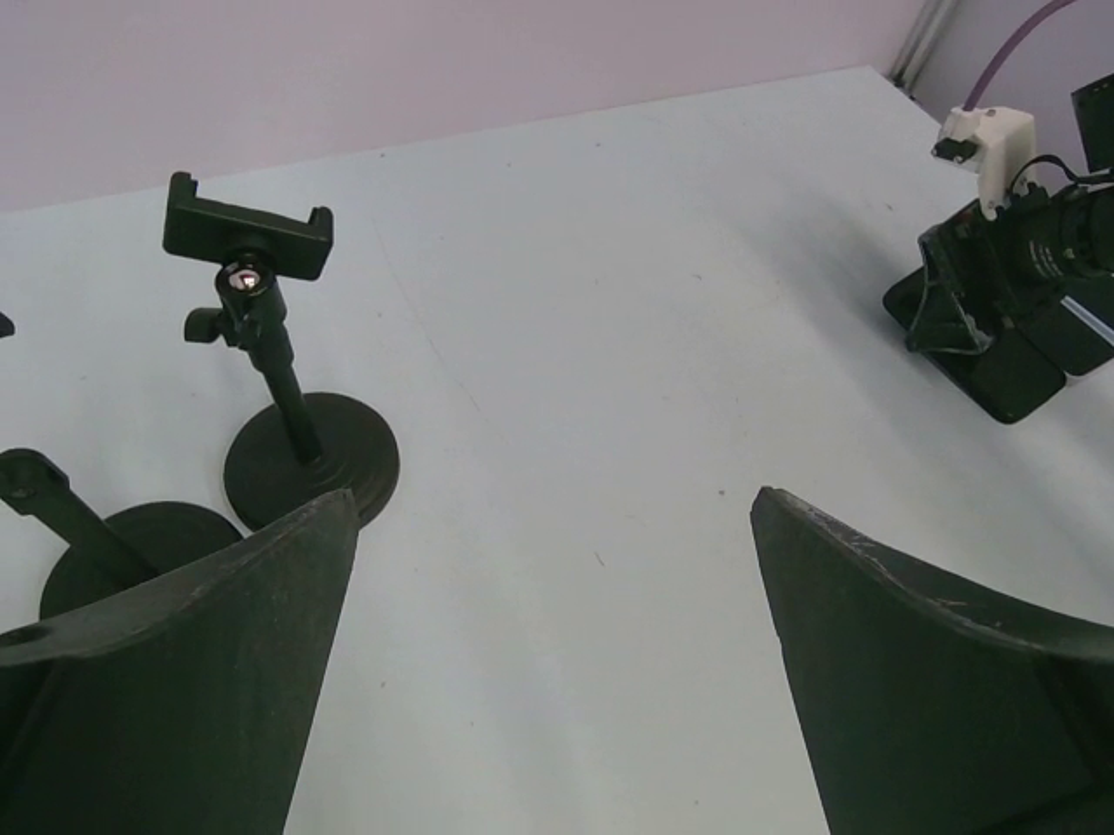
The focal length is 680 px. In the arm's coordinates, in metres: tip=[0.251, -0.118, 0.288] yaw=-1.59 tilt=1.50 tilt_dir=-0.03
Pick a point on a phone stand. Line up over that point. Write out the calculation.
Phone stand: pixel (281, 374)
Where the gripper would land: (512, 742)
Error right in the image: about -0.134 m
Error up in the image: about 0.160 m
Image right, in the arm's axes = (cos(yaw), sin(yaw)) = (cos(-1.59), sin(-1.59)) = (-0.019, -1.000)
Image up, in the arm's axes = (-sin(yaw), cos(yaw)) = (1.000, -0.019)
Move = error right * image right + error up * image up = -0.134 * (-0.019, -1.000) + 0.160 * (1.000, -0.019) = (0.163, 0.131) m
New position = tip + move = (0.251, -0.118) + (0.163, 0.131) = (0.414, 0.013) m
Length of the move = sqrt(0.163^2 + 0.131^2) = 0.209 m
Lined up before moving (within 0.02 m)? 0.209 >= 0.02, so no
